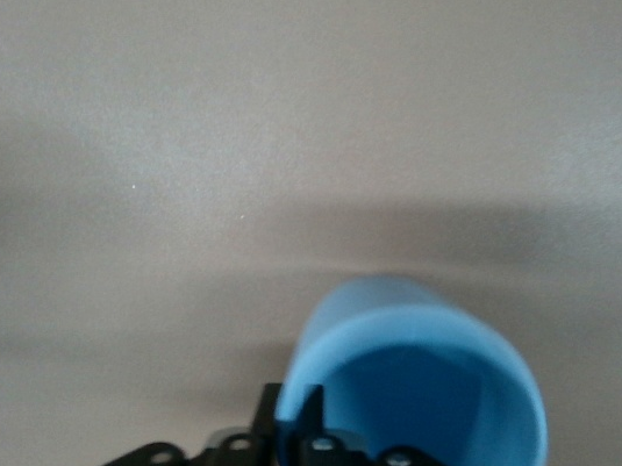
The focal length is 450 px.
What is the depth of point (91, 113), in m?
0.217
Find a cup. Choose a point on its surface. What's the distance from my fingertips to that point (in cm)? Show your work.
Where the fingertips would meet: at (292, 428), depth ≈ 16.4 cm
Cup: at (414, 374), depth ≈ 22.0 cm
Ahead = object depth − fingertip depth = 22.0 − 16.4 = 5.6 cm
Right of the fingertips ≈ 5.6 cm
Down from the fingertips ≈ -0.5 cm
Total distance = √(ahead² + right² + down²) = √(5.6² + 5.6² + (-0.5)²) = 7.9 cm
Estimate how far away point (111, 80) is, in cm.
21.5
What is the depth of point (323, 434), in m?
0.127
